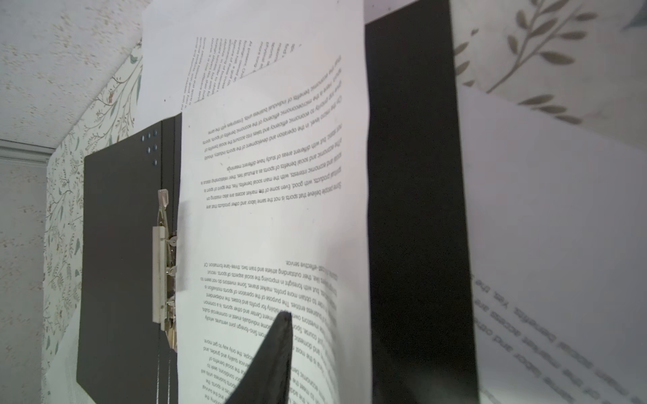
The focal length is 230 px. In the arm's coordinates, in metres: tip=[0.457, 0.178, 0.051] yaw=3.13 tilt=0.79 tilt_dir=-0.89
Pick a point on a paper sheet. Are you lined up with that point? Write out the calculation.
Paper sheet: pixel (556, 188)
Going straight down, the gripper lands at: (347, 305)
Error right in the picture: about 0.083 m
Error up in the picture: about 0.051 m
Picture right, in the arm's axes = (cos(yaw), sin(yaw)) = (cos(3.13), sin(3.13)) = (-1.000, 0.012)
Picture up, in the arm's axes = (-sin(yaw), cos(yaw)) = (-0.012, -1.000)
Move = error right * picture right + error up * picture up = 0.083 * (-1.000, 0.012) + 0.051 * (-0.012, -1.000) = (-0.084, -0.050) m
Target = tip + move = (0.457, 0.178) + (-0.084, -0.050) = (0.373, 0.128) m
Distance to move = sqrt((-0.084)^2 + (-0.050)^2) = 0.098 m
Lined up (within 0.02 m)? 0.098 >= 0.02, so no
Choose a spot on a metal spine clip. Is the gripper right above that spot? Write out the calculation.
Metal spine clip: pixel (164, 240)
Going straight down, the gripper lands at: (347, 305)
Error right in the picture: about -0.148 m
Error up in the picture: about 0.027 m
Picture right, in the arm's axes = (cos(yaw), sin(yaw)) = (cos(3.13), sin(3.13)) = (-1.000, 0.012)
Picture up, in the arm's axes = (-sin(yaw), cos(yaw)) = (-0.012, -1.000)
Move = error right * picture right + error up * picture up = -0.148 * (-1.000, 0.012) + 0.027 * (-0.012, -1.000) = (0.148, -0.029) m
Target = tip + move = (0.457, 0.178) + (0.148, -0.029) = (0.605, 0.149) m
Distance to move = sqrt(0.148^2 + (-0.029)^2) = 0.151 m
Lined up (within 0.02 m)? 0.151 >= 0.02, so no
